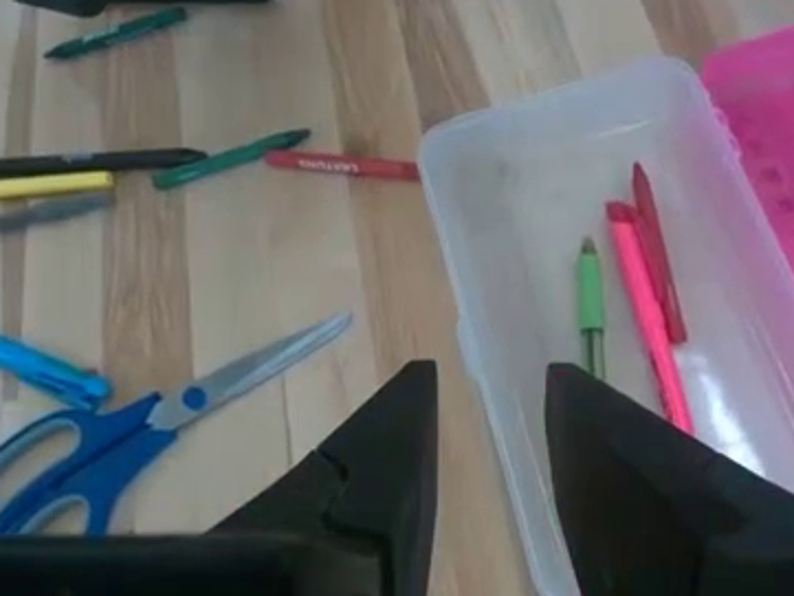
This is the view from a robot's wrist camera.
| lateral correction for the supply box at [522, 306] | Right. |
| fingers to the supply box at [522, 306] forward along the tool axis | 20.5 centimetres. |
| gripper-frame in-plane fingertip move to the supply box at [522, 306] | Right: 3.3 centimetres, down: 7.5 centimetres. |
